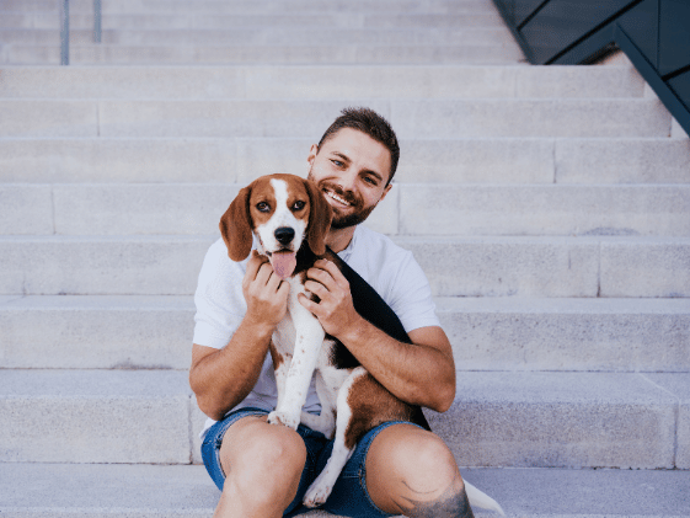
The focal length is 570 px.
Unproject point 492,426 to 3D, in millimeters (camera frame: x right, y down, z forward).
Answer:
(625, 710, 2445)

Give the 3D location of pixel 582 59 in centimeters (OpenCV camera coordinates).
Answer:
(215, -180, 524)

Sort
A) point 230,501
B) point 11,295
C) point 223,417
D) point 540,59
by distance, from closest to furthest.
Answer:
1. point 230,501
2. point 223,417
3. point 11,295
4. point 540,59

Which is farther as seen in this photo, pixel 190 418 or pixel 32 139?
pixel 32 139

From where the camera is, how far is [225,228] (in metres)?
1.76

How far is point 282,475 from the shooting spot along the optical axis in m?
1.58

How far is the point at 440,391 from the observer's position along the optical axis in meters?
1.91

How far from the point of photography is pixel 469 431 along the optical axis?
245 cm

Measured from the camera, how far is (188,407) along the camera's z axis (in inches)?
94.7

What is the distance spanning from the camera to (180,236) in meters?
3.26

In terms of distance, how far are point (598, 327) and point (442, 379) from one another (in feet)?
4.14

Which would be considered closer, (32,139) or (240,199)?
(240,199)

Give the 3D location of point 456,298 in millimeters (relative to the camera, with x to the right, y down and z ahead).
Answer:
(602, 212, 3097)

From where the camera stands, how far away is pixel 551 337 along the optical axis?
9.19 feet

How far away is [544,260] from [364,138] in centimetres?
152

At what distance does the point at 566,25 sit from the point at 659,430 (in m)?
4.23

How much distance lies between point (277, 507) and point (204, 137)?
120 inches

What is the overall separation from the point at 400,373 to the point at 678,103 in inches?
132

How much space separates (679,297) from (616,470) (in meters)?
1.16

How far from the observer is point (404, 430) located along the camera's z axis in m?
1.76

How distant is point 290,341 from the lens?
6.26 feet

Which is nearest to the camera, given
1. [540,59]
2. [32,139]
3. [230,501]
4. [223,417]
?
[230,501]

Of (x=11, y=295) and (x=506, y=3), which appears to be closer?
(x=11, y=295)
